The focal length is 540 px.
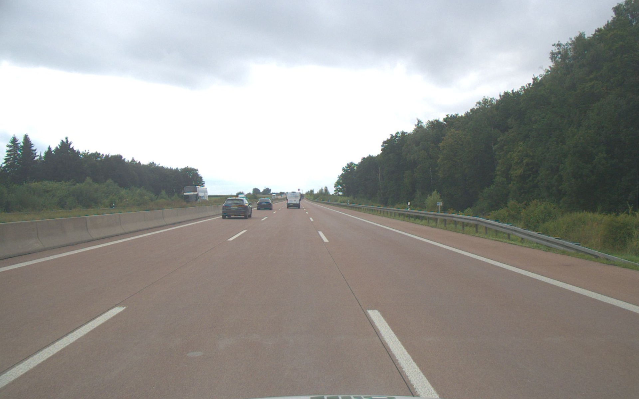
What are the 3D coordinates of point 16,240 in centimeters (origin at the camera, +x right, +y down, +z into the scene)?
(-786, 108, 1370)

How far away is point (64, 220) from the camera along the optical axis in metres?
16.7

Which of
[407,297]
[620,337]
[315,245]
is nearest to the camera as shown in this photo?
[620,337]

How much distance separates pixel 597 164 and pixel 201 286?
49.7 m

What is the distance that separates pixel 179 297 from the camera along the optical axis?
831cm

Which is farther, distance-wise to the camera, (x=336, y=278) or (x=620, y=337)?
(x=336, y=278)

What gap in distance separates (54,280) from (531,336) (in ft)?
26.7

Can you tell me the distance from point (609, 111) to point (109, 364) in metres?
56.1

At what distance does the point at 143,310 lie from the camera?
7.32 meters

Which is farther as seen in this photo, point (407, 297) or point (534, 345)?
point (407, 297)

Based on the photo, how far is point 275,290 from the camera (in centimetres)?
895

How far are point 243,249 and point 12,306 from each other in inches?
346

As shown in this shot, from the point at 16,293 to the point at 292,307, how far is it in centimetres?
448

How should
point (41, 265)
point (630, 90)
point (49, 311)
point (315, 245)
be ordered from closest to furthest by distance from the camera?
point (49, 311) < point (41, 265) < point (315, 245) < point (630, 90)

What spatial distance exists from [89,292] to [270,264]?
15.1ft

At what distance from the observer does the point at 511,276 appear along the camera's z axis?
1089cm

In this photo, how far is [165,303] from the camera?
7757mm

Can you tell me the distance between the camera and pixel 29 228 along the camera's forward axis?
47.6ft

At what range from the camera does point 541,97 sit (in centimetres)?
6471

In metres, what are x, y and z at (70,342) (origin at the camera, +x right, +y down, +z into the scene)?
(-2.68, 1.47, 5.64)

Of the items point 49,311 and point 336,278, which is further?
point 336,278

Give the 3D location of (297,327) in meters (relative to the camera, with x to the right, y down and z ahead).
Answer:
(-0.32, 1.50, 6.42)

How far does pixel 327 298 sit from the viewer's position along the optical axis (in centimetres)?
833
